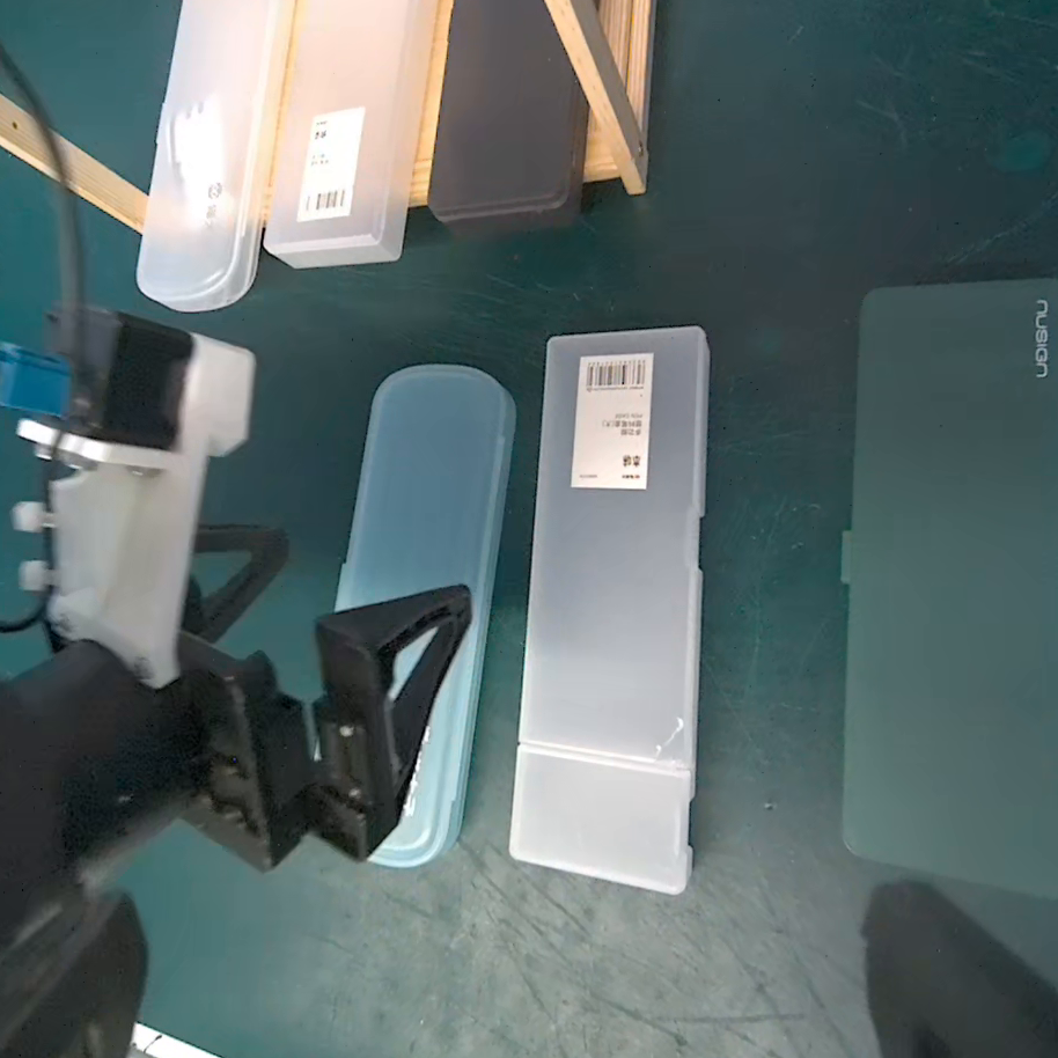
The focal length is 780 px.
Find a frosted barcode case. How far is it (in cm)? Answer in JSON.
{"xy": [614, 615], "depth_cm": 32.3}
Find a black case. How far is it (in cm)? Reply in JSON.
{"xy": [513, 103], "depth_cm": 36.5}
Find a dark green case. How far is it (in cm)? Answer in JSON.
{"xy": [961, 528], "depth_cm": 28.3}
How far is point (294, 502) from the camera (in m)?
0.429
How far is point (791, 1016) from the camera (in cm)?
29.0
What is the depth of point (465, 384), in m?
0.385
